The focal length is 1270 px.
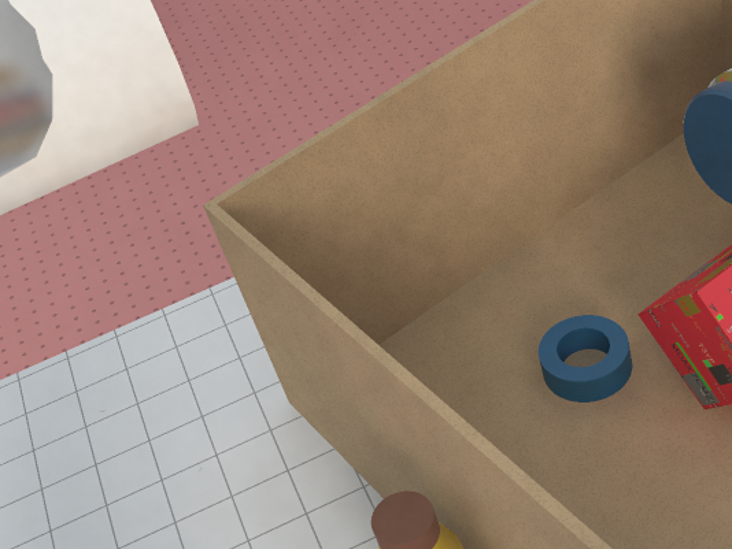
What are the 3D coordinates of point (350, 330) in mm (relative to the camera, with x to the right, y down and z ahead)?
(-8, 27, 606)

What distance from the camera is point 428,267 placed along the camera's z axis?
827 millimetres

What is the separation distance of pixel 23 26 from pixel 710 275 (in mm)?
392

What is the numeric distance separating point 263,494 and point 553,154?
29.4 centimetres

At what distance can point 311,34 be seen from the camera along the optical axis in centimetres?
240.1

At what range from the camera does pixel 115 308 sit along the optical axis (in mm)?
1950

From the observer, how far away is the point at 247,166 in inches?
84.20

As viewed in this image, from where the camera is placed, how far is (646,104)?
876mm

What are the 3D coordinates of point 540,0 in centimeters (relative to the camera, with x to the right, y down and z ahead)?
(10.7, -16.9, 77.7)

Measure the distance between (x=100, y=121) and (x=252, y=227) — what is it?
0.803 feet

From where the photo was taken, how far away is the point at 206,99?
2326mm

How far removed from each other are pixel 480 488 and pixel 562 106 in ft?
1.129

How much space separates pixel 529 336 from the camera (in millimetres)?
806

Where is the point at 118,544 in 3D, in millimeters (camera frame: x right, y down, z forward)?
(-149, 163, 770)

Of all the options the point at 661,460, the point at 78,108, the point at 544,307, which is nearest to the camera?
the point at 78,108

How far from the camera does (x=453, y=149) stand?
79.1 centimetres

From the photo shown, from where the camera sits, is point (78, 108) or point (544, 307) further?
point (544, 307)

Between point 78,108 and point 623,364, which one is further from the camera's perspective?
point 623,364

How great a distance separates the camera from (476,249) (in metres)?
0.845

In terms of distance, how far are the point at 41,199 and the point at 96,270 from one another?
0.866 feet

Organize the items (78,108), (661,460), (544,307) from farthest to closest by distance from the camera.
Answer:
(544,307), (661,460), (78,108)

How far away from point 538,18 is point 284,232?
8.15 inches
